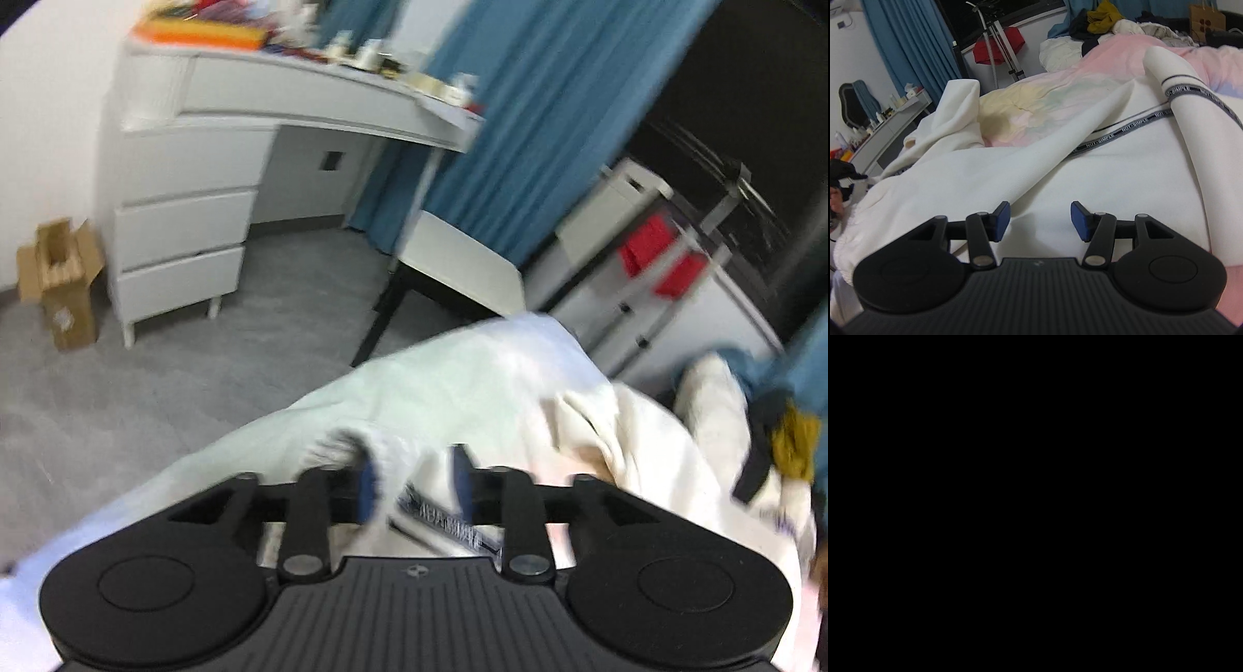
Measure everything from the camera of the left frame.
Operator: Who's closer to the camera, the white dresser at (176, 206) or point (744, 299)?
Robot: white dresser at (176, 206)
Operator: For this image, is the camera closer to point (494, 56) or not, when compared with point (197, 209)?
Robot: no
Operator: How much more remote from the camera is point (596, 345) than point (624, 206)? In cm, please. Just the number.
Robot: 44.7
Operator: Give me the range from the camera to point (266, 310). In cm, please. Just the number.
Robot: 131.2
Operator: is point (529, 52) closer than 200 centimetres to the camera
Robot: yes
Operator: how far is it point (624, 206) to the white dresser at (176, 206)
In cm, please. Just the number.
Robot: 116.1
